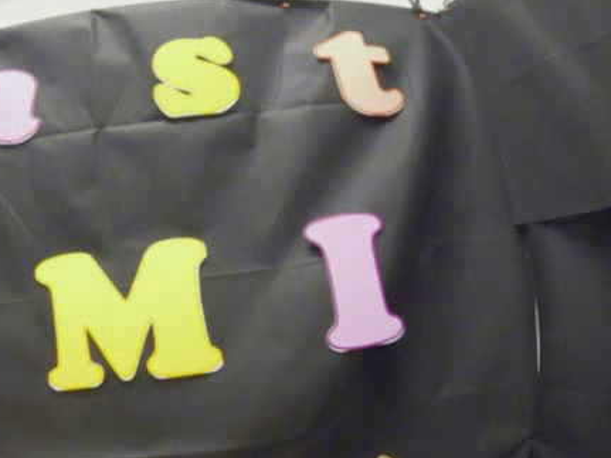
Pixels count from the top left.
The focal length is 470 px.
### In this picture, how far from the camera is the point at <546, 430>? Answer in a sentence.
That's 0.898 m.

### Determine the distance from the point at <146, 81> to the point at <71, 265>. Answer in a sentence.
I'd say 0.533 m.

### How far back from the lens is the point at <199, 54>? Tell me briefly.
1.067 m or so.

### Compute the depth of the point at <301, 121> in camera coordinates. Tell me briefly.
Around 1.062 m.

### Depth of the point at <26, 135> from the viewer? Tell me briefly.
0.881 m, roughly.

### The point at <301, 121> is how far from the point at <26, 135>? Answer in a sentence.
It's about 0.629 m.

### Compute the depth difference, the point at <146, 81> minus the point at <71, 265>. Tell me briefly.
by 0.168 m

